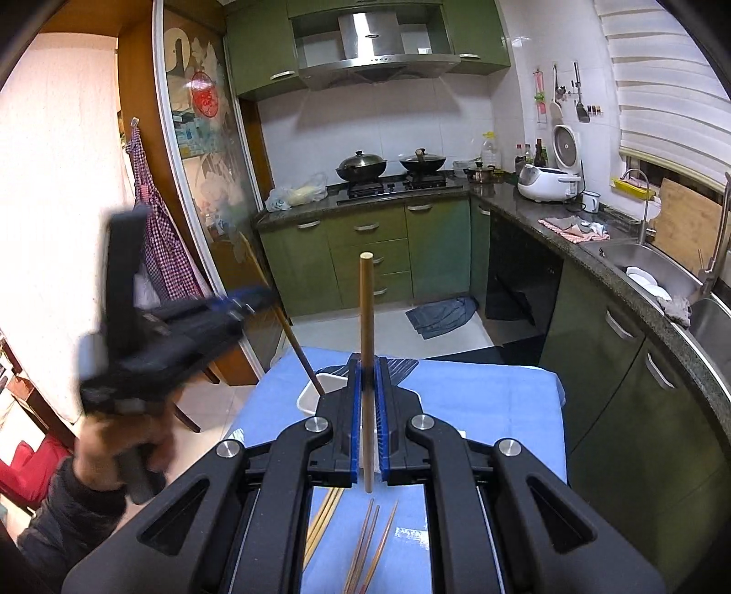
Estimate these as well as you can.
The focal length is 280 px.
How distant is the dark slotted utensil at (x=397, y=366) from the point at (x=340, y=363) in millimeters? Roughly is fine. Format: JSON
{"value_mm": 125}
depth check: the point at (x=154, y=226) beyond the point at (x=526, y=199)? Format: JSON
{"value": false}
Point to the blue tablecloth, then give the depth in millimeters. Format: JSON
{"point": [479, 398], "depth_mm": 458}
